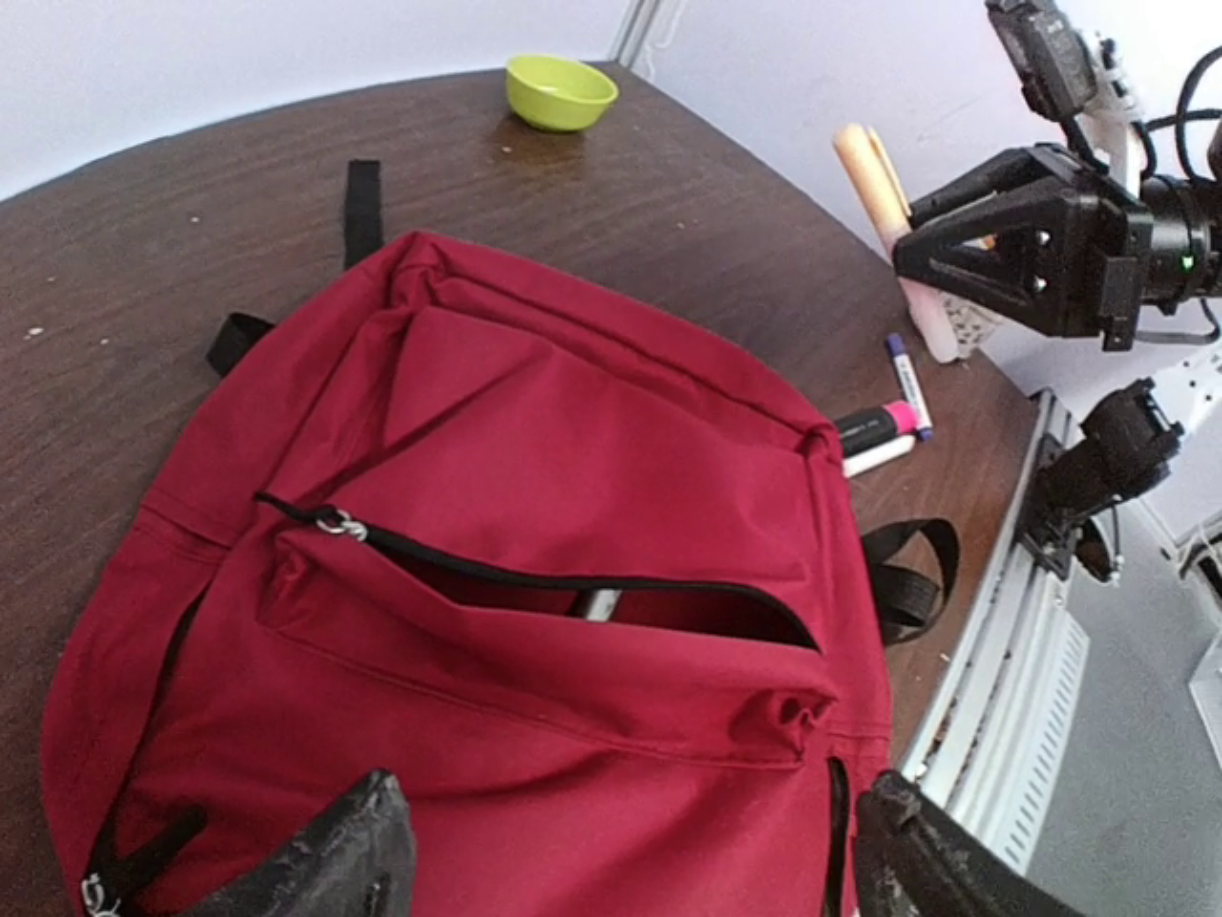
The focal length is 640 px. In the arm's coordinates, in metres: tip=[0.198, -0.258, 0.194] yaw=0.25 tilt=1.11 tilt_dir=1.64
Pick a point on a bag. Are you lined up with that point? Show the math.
Bag: pixel (489, 449)
Going straight down, the gripper lands at: (502, 851)
Error right in the picture: about -0.024 m
Error up in the picture: about 0.158 m
Picture right, in the arm's axes = (cos(yaw), sin(yaw)) = (cos(0.25), sin(0.25)) = (0.969, 0.247)
Picture up, in the arm's axes = (-sin(yaw), cos(yaw)) = (-0.247, 0.969)
Move = error right * picture right + error up * picture up = -0.024 * (0.969, 0.247) + 0.158 * (-0.247, 0.969) = (-0.062, 0.147) m
Target = tip + move = (0.198, -0.258) + (-0.062, 0.147) = (0.136, -0.111) m
Distance to move = sqrt((-0.062)^2 + 0.147^2) = 0.160 m
Lined up (within 0.02 m)? 0.160 >= 0.02, so no
